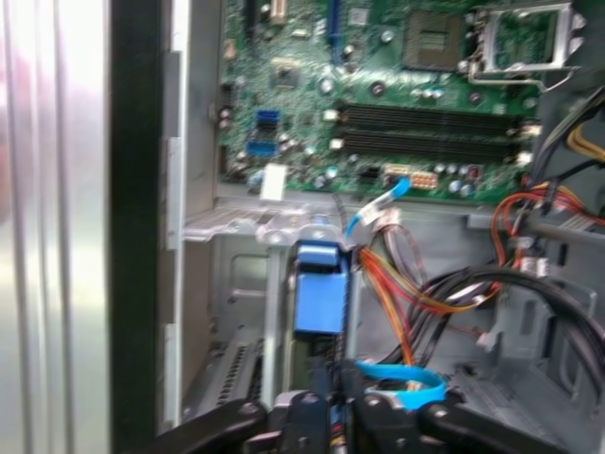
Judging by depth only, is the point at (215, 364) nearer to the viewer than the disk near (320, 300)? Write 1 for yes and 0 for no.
0

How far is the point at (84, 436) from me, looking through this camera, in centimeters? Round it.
35

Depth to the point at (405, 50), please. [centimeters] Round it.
28

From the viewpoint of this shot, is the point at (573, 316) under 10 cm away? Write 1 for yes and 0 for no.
0

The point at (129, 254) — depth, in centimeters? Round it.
15

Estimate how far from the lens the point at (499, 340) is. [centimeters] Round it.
28

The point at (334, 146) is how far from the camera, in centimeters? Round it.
27

